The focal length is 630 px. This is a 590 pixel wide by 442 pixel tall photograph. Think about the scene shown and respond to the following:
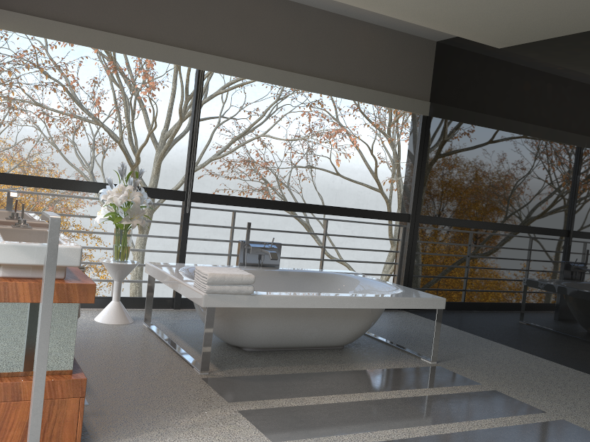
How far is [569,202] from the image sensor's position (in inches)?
206

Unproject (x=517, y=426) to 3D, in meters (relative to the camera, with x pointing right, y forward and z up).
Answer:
(1.26, 3.55, -1.16)

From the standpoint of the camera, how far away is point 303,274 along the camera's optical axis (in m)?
5.49

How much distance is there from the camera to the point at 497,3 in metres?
4.77

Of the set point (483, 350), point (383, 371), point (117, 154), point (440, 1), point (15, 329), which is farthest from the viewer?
point (117, 154)

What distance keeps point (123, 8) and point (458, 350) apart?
13.2 feet

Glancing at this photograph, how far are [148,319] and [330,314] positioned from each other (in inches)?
59.4

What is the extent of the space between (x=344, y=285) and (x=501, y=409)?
196 centimetres

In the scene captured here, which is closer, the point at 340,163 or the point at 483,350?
the point at 483,350

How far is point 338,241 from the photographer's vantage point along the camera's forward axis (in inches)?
327

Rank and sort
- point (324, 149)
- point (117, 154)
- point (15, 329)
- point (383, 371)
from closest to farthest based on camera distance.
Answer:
point (15, 329), point (383, 371), point (117, 154), point (324, 149)

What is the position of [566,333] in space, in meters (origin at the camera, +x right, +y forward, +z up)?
(2.24, 5.18, -0.93)

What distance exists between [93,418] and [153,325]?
1942 mm

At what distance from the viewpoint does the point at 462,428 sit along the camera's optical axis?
11.2ft

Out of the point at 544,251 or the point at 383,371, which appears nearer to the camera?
the point at 383,371

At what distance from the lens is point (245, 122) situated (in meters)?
7.58

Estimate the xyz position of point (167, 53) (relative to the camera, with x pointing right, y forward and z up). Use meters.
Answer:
(-1.11, 5.47, 1.46)

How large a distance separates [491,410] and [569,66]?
3.14m

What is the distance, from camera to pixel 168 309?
224 inches

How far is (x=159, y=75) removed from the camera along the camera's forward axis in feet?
23.6

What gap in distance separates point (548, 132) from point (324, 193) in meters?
3.27

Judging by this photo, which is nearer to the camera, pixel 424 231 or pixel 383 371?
pixel 383 371

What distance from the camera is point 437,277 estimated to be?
659cm
